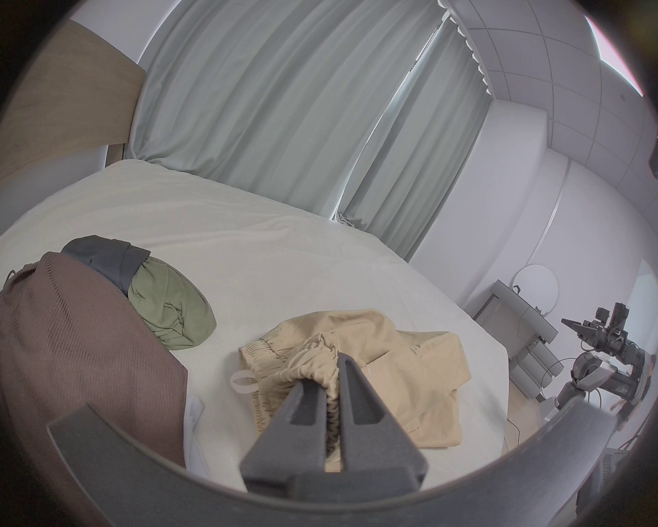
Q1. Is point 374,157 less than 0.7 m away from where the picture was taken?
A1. no

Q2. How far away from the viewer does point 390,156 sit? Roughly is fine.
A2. 1.2 m

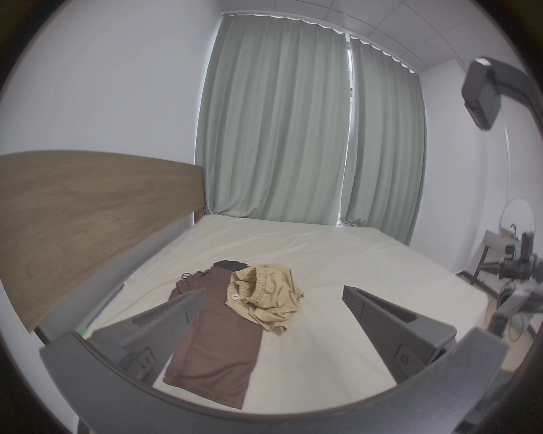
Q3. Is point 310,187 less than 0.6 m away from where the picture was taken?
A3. no

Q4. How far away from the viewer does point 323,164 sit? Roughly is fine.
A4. 1.4 m

